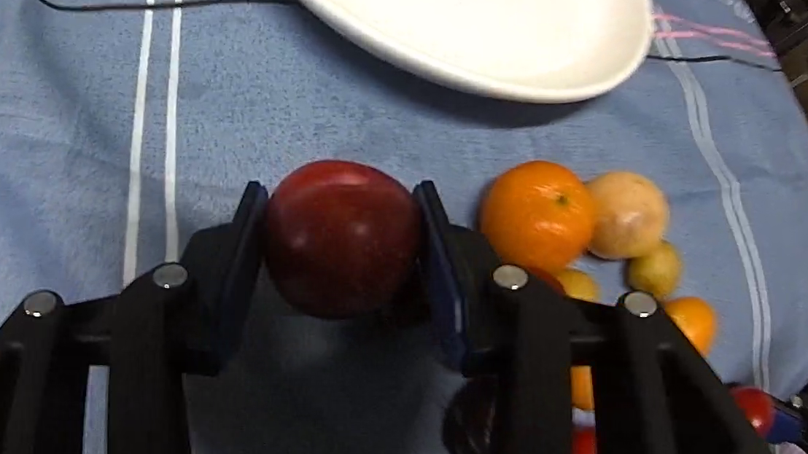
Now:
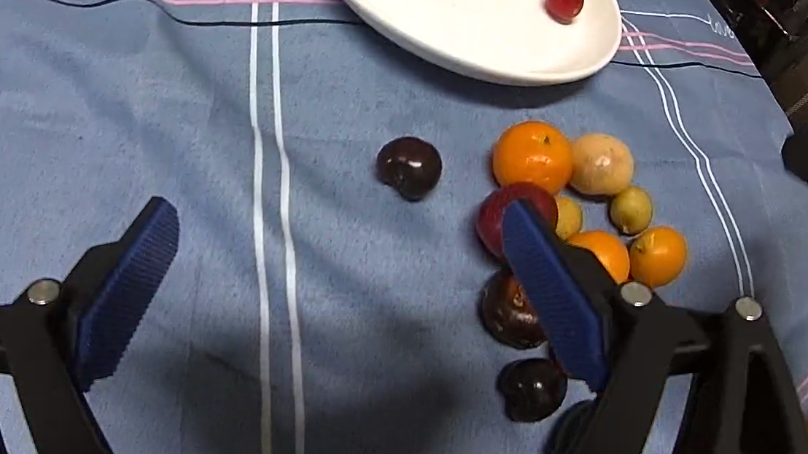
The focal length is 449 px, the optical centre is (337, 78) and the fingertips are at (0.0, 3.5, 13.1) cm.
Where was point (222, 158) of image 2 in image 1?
[80, 232]
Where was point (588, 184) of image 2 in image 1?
[609, 247]
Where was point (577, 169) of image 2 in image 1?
[599, 231]
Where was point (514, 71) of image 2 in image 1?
[515, 85]
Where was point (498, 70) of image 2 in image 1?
[493, 82]
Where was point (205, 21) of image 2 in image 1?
[87, 4]
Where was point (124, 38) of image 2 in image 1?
out of view
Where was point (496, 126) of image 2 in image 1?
[487, 155]
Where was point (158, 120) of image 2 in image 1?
[2, 168]
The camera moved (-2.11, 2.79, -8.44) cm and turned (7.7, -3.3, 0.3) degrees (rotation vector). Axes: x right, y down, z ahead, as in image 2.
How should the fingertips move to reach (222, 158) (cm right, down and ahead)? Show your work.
Same point in image 1: (80, 232)
Lens distortion: too large to triangulate
Depth by eye: about 20.3 cm
Right of the camera: about -5.4 cm
Down from the camera: about 3.8 cm
From the fingertips = (right, down, depth) - fingertips = (-5.4, 3.8, 20.3) - (0.0, 3.5, 13.1) = (-5.4, 0.3, 7.2) cm
Between the fingers? no
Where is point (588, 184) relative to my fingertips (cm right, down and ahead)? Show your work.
Same point in image 1: (609, 247)
Lens distortion: too large to triangulate
Depth by eye: about 21.4 cm
Right of the camera: about 13.8 cm
Down from the camera: about 5.8 cm
From the fingertips = (right, down, depth) - fingertips = (13.8, 5.8, 21.4) - (0.0, 3.5, 13.1) = (13.8, 2.3, 8.3) cm
Between the fingers? no
